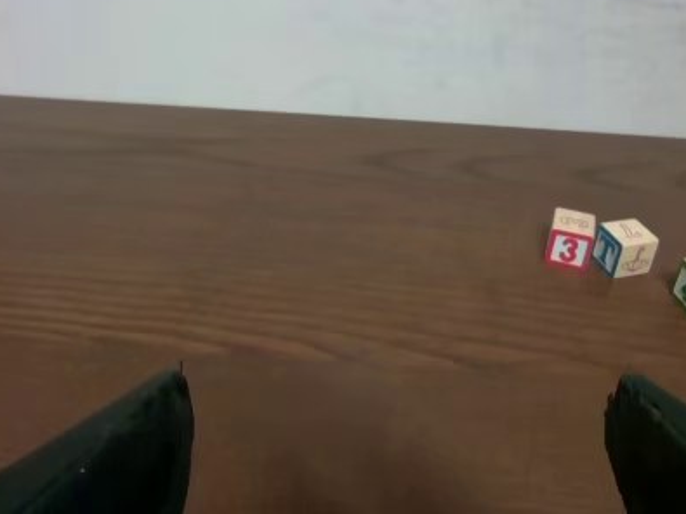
**Question:** Say how far the tool tip is from the red-faced cube located at (573, 224). Answer in inches. Digits only.
**Answer:** 13.1

